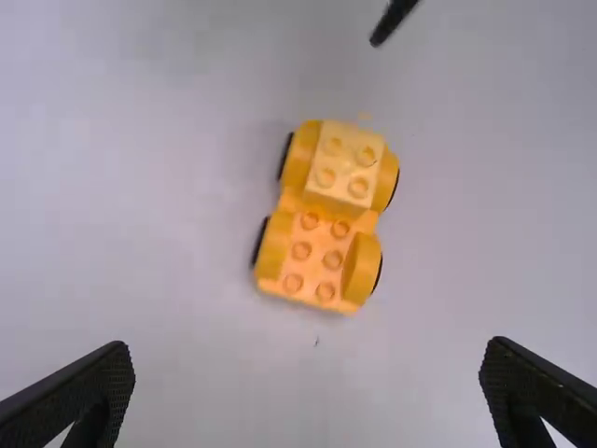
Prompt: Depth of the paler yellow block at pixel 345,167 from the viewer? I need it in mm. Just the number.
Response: 164

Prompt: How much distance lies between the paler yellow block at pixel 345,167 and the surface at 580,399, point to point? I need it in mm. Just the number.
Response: 120

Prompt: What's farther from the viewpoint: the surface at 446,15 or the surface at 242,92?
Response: surface at 446,15

